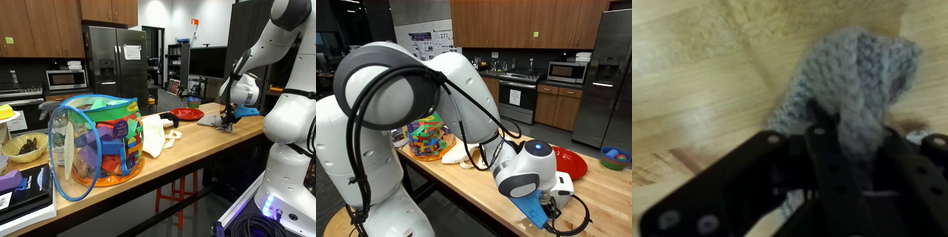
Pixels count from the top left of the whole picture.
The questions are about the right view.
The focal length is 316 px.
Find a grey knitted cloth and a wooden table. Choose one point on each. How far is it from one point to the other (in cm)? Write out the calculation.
Grey knitted cloth: at (839, 66), depth ≈ 13.3 cm
Wooden table: at (644, 79), depth ≈ 16.2 cm
Difference across the image ≈ 9.4 cm
Depth difference = 16.2 − 13.3 = 2.9 cm
Total distance = √(difference across the image² + depth difference²) = √(9.4² + 2.9²) = 9.8 cm
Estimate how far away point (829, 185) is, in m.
0.09
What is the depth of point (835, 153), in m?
0.10
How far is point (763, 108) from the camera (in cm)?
17.3
